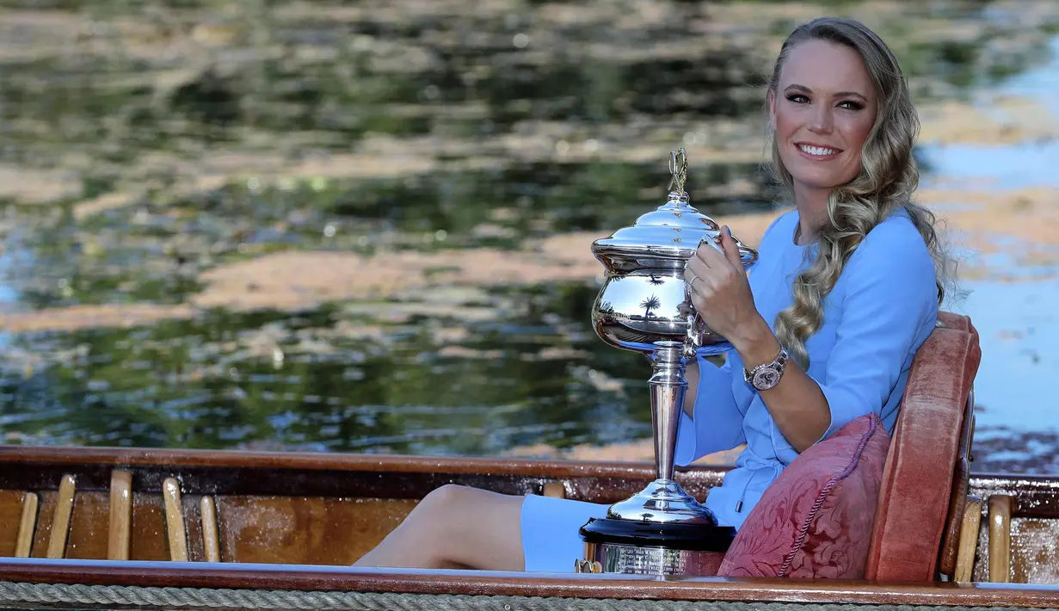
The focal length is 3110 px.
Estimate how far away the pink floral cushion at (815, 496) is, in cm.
542.6
